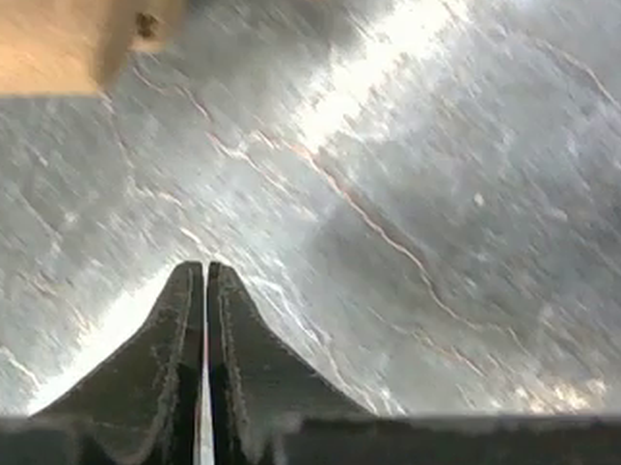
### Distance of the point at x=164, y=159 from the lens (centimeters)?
Around 18.7 centimeters.

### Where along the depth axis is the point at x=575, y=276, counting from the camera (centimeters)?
That's 15.2 centimeters.

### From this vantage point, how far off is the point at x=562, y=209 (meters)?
It's 0.150 meters away.

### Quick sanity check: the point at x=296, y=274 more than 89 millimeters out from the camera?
Yes.

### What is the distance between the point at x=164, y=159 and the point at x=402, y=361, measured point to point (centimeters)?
Roughly 7.5 centimeters in a straight line.

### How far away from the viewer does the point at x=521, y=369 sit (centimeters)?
The depth is 16.2 centimeters.

